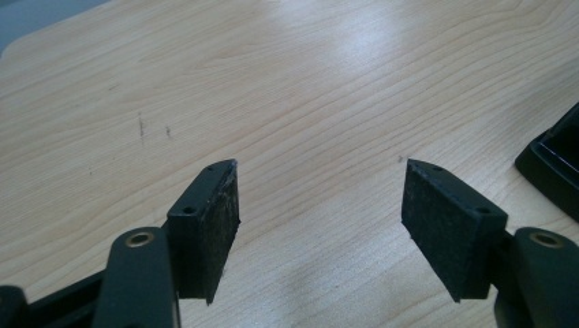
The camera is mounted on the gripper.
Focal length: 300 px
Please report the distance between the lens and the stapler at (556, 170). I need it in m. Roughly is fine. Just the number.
0.14
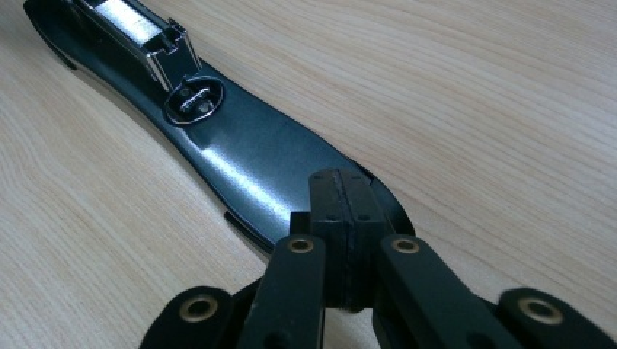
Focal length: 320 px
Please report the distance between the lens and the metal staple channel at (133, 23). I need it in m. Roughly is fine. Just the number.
0.12
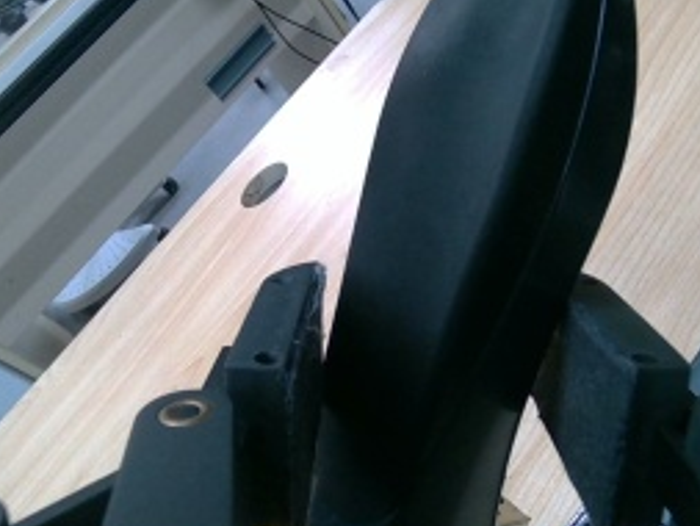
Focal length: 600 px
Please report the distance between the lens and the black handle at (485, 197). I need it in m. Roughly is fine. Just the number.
0.08
